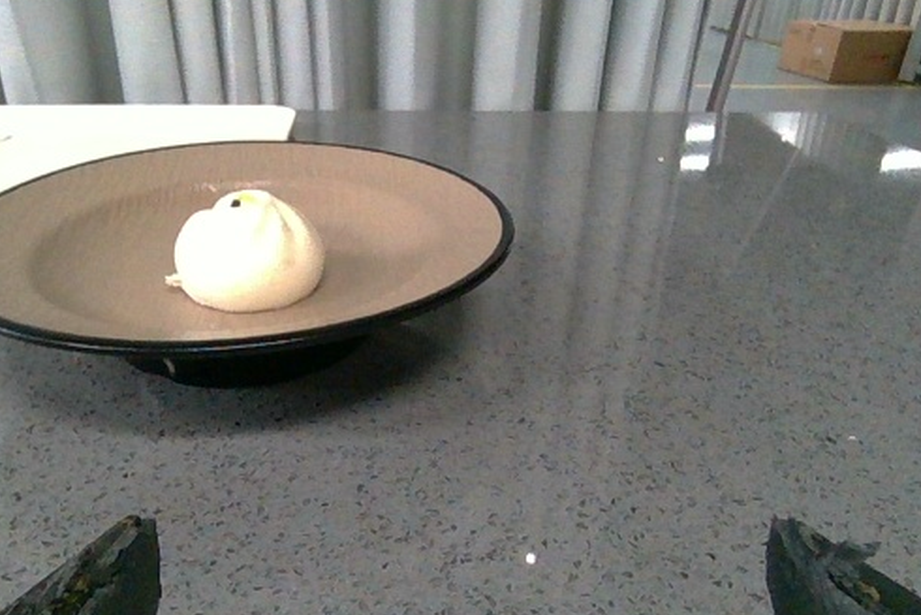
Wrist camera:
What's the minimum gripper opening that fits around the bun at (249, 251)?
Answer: 55 mm
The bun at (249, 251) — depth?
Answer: 269 mm
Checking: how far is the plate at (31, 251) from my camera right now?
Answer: 300 mm
